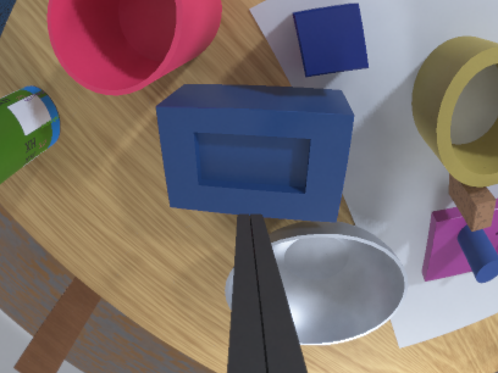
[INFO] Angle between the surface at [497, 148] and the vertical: 0°
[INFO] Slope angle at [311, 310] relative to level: 51°
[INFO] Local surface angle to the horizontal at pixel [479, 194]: 90°
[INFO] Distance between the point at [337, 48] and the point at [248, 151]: 82 millimetres
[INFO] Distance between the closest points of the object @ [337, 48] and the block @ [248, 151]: 15 millimetres
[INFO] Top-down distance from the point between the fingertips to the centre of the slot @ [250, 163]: 8 millimetres
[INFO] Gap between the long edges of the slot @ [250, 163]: 37 millimetres
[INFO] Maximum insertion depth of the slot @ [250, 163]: 8 millimetres
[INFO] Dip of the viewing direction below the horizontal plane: 56°
